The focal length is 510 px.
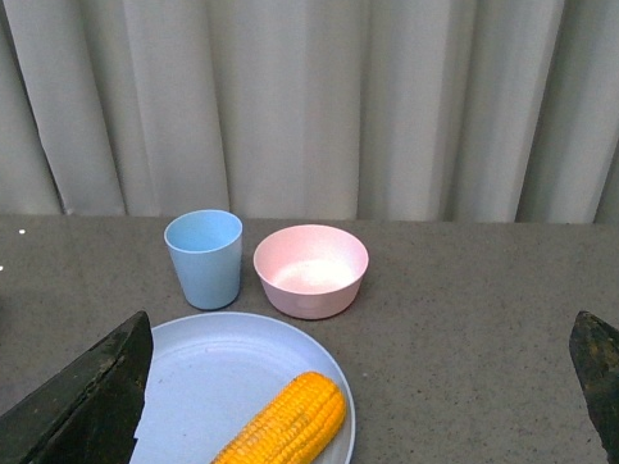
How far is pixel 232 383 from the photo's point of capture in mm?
449

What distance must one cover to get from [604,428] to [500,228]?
60.6 centimetres

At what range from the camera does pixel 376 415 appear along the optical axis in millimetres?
424

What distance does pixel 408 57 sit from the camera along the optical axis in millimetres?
571

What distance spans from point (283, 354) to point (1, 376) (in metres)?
0.257

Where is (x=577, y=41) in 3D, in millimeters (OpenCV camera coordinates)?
(309, -219, 574)

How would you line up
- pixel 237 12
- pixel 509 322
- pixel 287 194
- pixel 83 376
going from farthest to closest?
pixel 287 194, pixel 237 12, pixel 509 322, pixel 83 376

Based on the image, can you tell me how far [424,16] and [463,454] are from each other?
1.413ft

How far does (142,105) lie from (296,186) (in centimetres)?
21.1

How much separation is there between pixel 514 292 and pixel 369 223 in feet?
0.661

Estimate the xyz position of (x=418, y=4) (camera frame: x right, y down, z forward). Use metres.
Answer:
(0.117, -0.246, 0.538)

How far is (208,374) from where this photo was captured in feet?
1.501

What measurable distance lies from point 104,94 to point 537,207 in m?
0.582

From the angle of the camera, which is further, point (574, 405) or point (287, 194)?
point (287, 194)

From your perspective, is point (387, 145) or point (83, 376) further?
point (387, 145)

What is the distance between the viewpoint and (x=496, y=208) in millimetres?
673

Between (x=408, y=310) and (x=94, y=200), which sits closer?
(x=408, y=310)

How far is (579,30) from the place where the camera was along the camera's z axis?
1.860 ft

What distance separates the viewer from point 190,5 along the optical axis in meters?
0.530

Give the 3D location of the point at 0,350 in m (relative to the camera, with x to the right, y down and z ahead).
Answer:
(-0.296, 0.113, 0.490)

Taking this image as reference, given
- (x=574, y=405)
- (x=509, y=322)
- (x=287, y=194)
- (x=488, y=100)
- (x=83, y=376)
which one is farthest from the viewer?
(x=287, y=194)

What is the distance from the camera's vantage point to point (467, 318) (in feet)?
1.702

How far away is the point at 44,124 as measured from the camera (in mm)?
599
